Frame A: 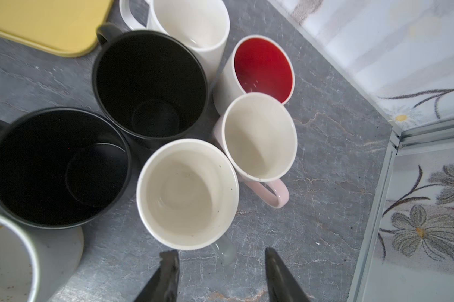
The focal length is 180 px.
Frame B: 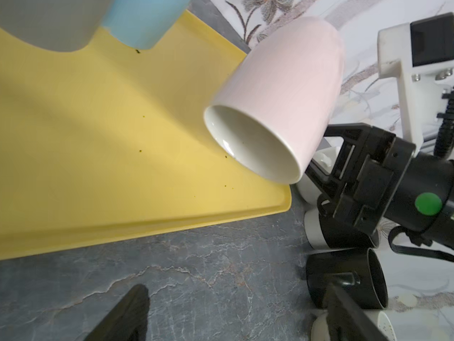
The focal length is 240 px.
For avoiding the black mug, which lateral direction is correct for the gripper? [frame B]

left

